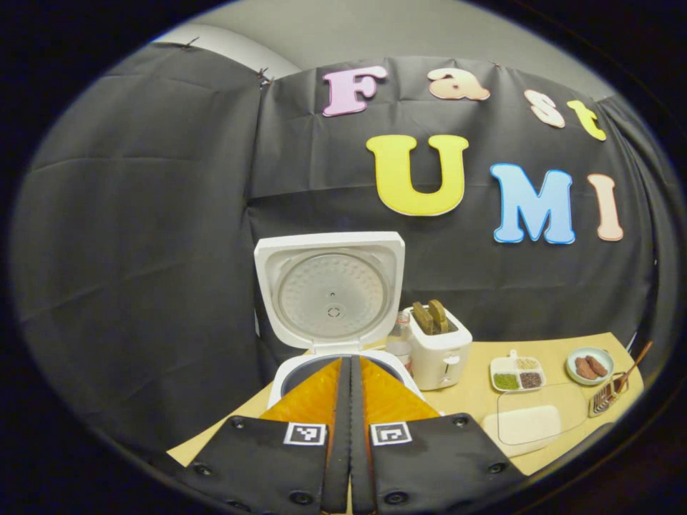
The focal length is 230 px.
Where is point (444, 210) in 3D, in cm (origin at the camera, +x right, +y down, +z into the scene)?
(36.1, -19.2, 74.5)

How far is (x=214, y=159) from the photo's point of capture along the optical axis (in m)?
0.77

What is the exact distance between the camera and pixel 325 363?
433 millimetres

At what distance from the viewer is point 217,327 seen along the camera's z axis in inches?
31.62

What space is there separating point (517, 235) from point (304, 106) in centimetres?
112.5

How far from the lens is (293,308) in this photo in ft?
1.47

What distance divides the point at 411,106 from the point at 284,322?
0.98 meters

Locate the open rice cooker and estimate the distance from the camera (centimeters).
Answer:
[331,315], 46.6 centimeters

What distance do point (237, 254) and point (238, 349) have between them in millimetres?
486

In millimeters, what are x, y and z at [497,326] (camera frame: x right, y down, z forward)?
(630, 319, 739)

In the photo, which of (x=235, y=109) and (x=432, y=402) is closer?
(x=432, y=402)

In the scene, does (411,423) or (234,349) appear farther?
(234,349)

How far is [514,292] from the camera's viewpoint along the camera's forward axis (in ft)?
2.29

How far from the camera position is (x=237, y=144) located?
0.86 meters

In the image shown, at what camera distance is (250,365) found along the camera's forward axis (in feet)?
3.04

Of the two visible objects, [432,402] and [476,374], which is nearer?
[432,402]

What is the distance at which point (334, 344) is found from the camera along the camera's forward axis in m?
0.48

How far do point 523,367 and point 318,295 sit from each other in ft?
2.20
